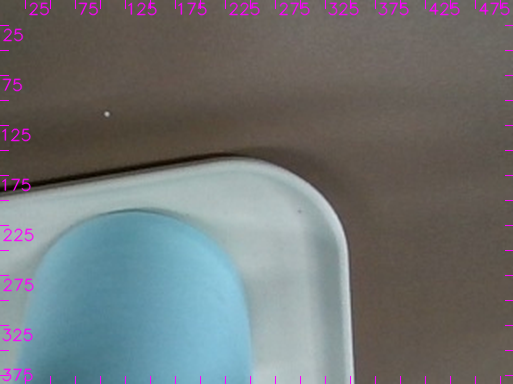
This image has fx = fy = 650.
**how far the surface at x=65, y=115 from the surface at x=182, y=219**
0.047 m

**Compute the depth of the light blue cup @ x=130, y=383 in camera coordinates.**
0.134 m

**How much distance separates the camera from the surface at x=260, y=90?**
0.189 m

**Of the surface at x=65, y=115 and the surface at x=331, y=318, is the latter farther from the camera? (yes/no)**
yes

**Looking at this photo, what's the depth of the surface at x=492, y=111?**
0.202 m

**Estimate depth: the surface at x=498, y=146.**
0.207 m

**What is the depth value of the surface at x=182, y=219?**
0.196 m

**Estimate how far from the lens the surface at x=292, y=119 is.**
0.193 m

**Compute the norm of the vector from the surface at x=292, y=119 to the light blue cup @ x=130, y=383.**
0.093 m

